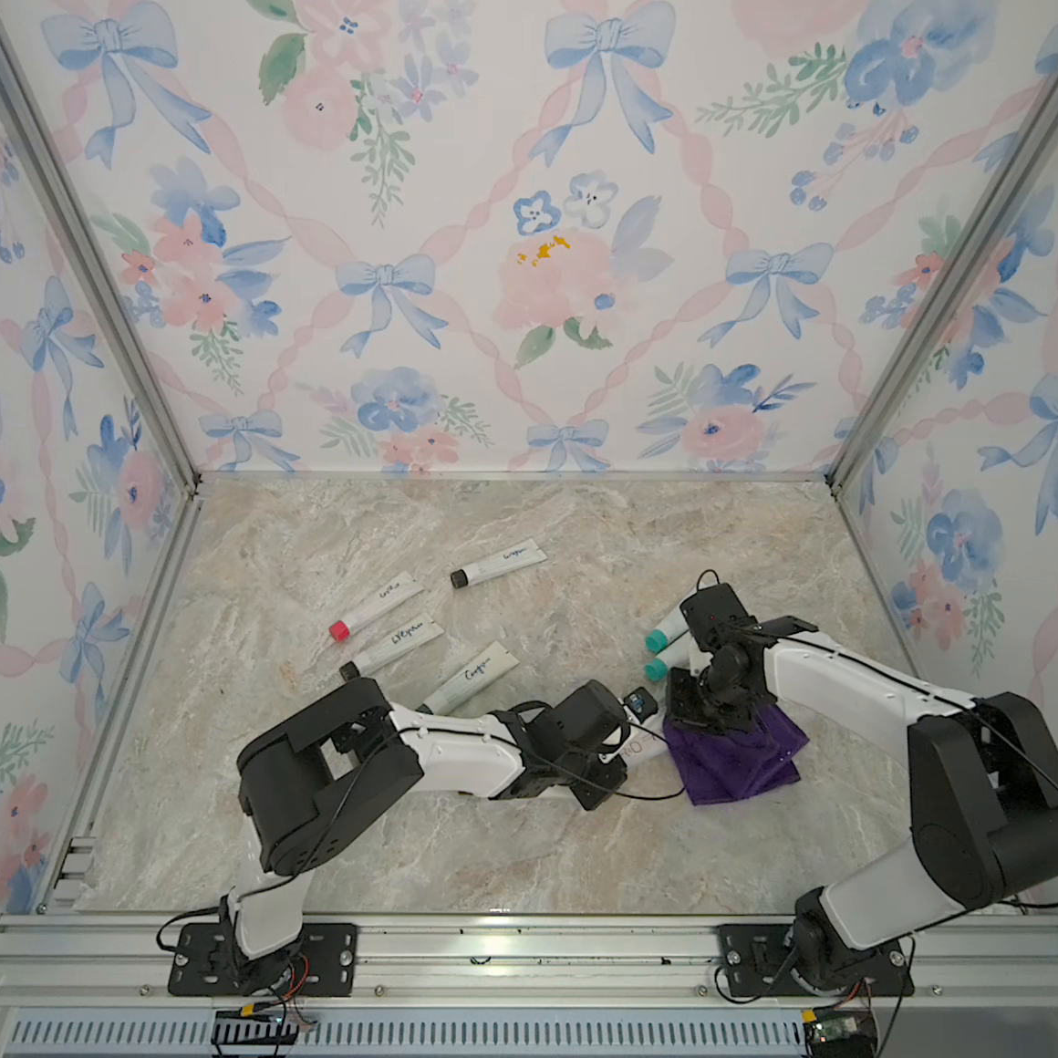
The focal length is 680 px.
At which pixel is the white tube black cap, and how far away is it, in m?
(529, 554), 1.114 m
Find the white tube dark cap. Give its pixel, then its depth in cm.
(420, 631), 102.3 cm
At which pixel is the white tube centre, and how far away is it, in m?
(498, 661), 0.993 m
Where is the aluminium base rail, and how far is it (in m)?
(666, 978), 0.754 m
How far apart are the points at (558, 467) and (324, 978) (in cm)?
86.7
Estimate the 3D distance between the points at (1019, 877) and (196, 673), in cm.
93.3
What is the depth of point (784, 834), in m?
0.848
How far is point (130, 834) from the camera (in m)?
0.844
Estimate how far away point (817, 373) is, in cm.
110.4
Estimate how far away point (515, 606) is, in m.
1.065
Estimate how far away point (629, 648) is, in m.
1.017
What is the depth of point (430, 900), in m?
0.801
